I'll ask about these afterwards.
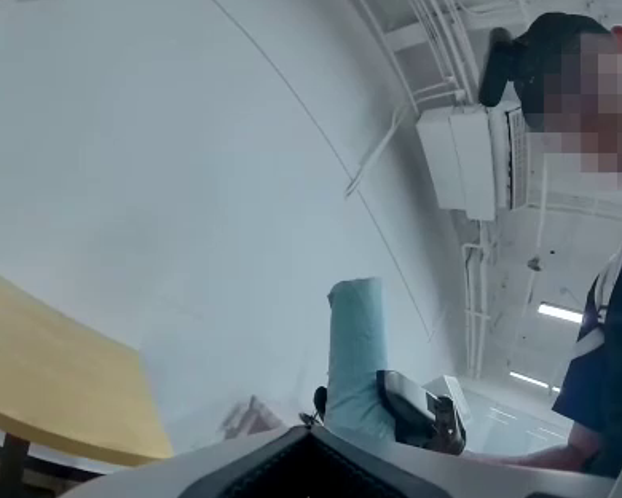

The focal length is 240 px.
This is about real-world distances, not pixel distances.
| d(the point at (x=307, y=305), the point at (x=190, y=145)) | 1.0 m |
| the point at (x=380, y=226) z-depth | 1.8 m |
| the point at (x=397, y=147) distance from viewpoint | 1.9 m |
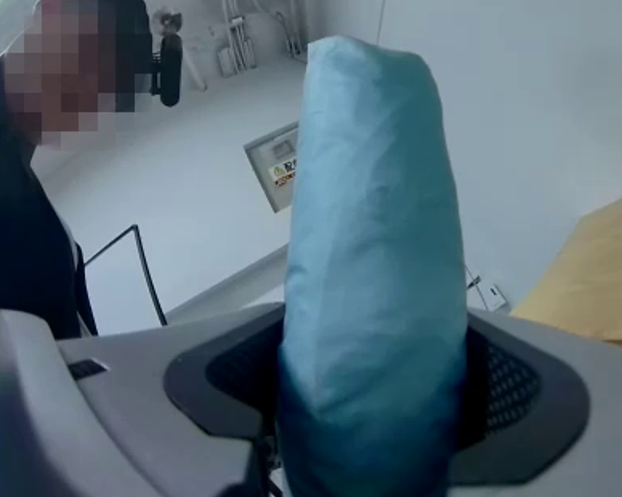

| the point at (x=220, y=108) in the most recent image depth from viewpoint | 1.7 m |
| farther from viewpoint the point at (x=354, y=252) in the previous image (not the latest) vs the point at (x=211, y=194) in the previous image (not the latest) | The point at (x=354, y=252) in the previous image (not the latest) |
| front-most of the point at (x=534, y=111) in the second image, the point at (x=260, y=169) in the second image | The point at (x=534, y=111) in the second image |
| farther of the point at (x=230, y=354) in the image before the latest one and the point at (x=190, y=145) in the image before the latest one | The point at (x=230, y=354) in the image before the latest one |
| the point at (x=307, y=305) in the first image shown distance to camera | 1.4 m |
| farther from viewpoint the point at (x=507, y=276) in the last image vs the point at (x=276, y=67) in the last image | The point at (x=276, y=67) in the last image |
